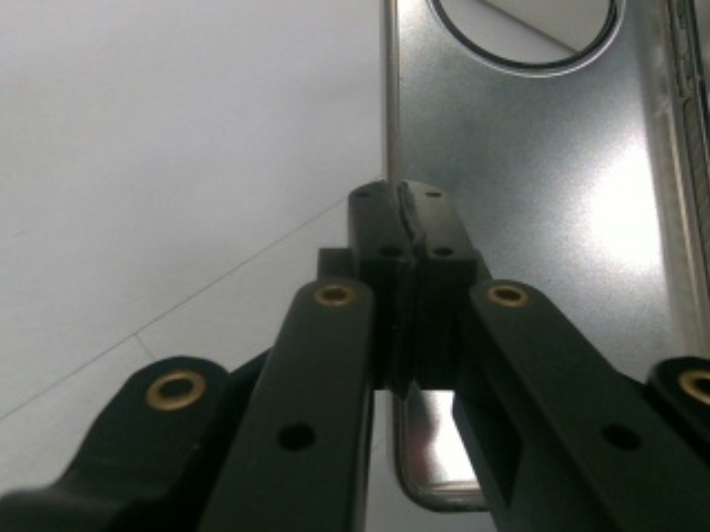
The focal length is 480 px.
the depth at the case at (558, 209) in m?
The distance from the camera to the case at (558, 209) is 0.124 m.

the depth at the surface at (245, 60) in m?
The distance from the camera to the surface at (245, 60) is 0.289 m.

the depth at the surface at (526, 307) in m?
The distance from the camera to the surface at (526, 307) is 0.071 m.

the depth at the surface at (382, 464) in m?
The distance from the camera to the surface at (382, 464) is 0.167 m.

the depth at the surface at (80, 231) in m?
The distance from the camera to the surface at (80, 231) is 0.211 m.

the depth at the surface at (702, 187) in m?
The distance from the camera to the surface at (702, 187) is 0.130 m.

